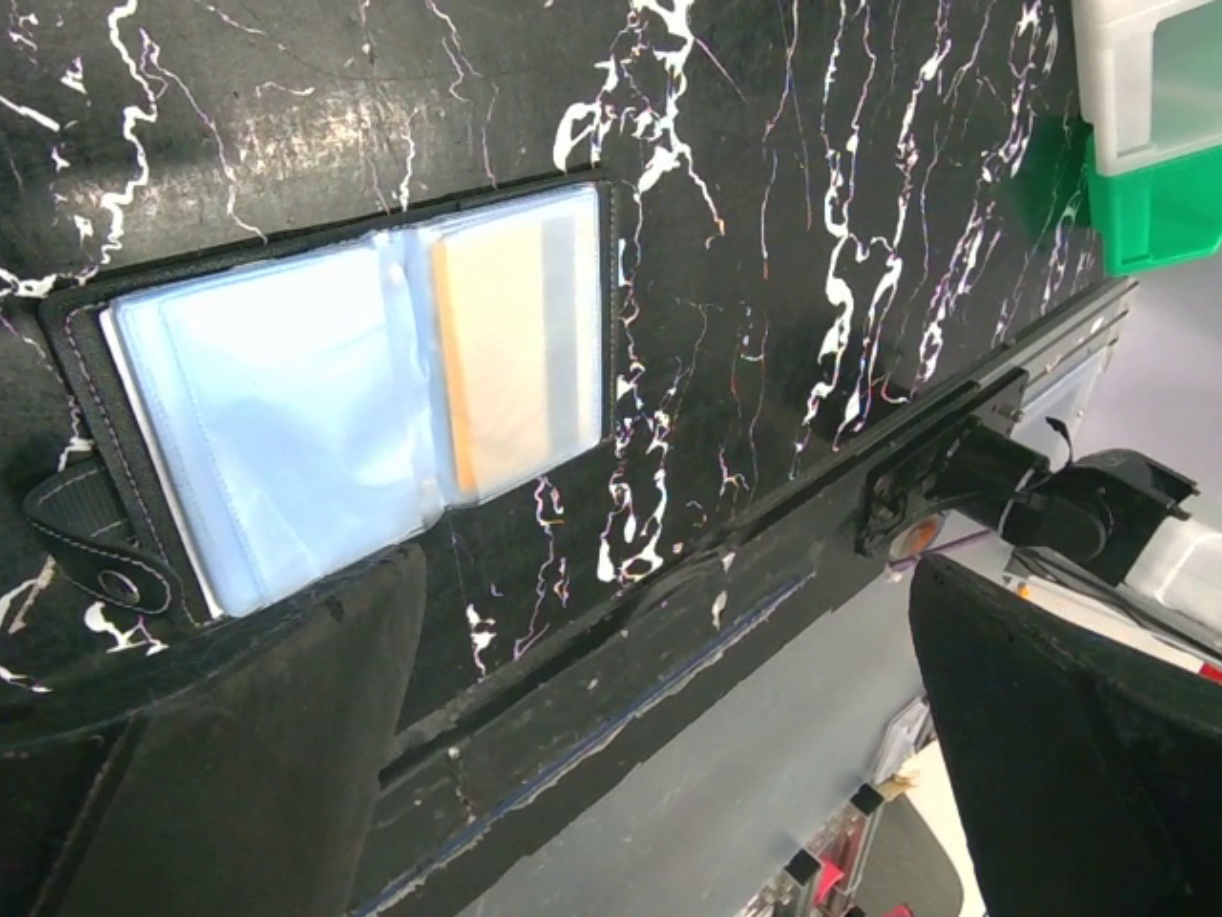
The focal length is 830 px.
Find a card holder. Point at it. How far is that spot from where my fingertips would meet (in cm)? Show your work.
Where the fingertips would meet: at (662, 565), depth ≈ 14.9 cm
Card holder: at (245, 430), depth ≈ 20.8 cm
Forward = object depth − fingertip depth = 20.8 − 14.9 = 5.9 cm
Right of the fingertips ≈ -10.7 cm
Down from the fingertips ≈ -2.7 cm
Straight-line distance = √(forward² + right² + down²) = √(5.9² + (-10.7)² + (-2.7)²) = 12.5 cm
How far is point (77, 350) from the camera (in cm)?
18.0
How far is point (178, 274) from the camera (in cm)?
18.7
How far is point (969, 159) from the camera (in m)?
0.423
